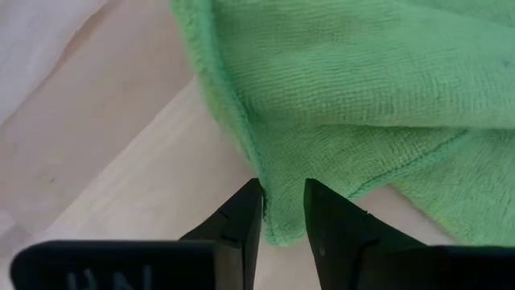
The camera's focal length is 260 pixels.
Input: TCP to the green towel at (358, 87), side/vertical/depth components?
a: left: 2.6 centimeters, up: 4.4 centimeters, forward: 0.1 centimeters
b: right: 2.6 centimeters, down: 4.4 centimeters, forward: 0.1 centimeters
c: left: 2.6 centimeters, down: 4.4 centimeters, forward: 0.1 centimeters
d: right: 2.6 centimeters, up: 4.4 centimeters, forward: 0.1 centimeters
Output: d
